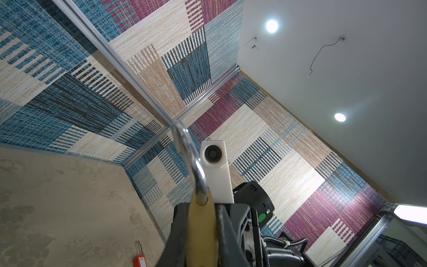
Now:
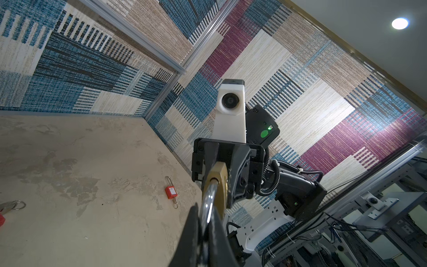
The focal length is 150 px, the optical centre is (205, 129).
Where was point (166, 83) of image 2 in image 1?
[155, 134]
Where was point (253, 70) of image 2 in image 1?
[238, 134]
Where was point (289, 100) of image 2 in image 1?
[269, 165]
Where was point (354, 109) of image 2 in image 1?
[324, 180]
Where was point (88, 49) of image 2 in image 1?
[92, 93]
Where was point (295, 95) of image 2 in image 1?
[274, 161]
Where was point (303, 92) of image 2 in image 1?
[281, 159]
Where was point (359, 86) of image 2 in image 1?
[324, 160]
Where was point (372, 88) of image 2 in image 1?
[335, 163]
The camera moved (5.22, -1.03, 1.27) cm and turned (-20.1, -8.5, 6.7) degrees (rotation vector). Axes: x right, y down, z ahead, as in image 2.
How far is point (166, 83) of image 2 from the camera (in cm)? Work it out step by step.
In image 1: (155, 134)
Lens distortion: small
With the camera's turn undone = (155, 134) rotated by (20.1, 8.5, -6.7) degrees = (175, 85)
Parallax in x = 175 - 166 = 9 px, too small to triangulate
Depth ≈ 93.4 cm
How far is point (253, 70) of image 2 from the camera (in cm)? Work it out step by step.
In image 1: (238, 134)
Lens distortion: small, but non-square pixels can throw off triangulation
Depth ≈ 78.8 cm
